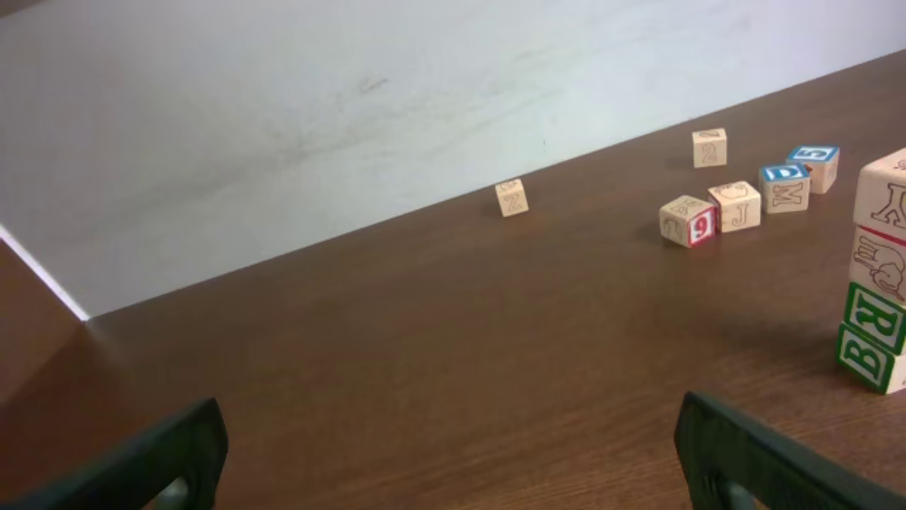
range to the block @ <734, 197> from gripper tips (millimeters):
363
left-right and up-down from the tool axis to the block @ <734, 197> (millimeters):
right: 225; down: 48
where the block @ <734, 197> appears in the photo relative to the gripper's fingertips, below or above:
above
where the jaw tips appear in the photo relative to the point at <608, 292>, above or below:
below
